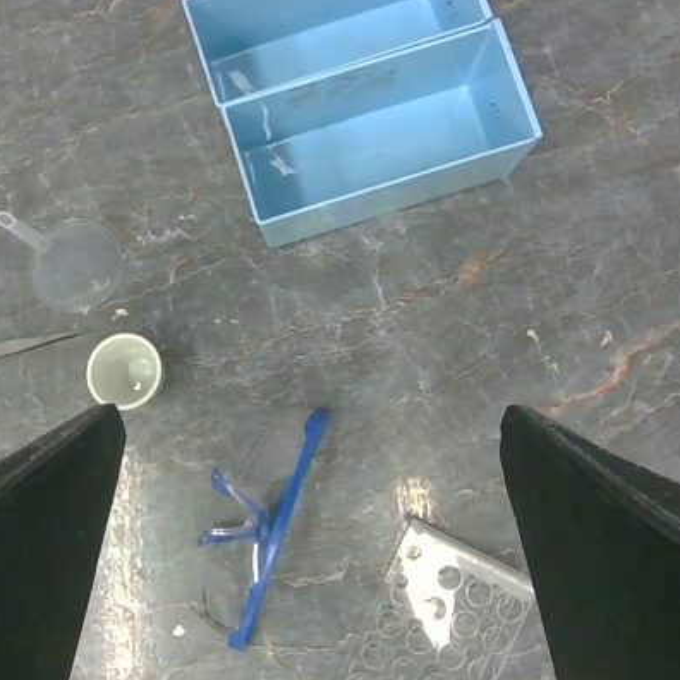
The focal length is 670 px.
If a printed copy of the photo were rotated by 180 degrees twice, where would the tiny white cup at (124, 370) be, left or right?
Left
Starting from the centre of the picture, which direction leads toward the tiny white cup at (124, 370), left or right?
Left
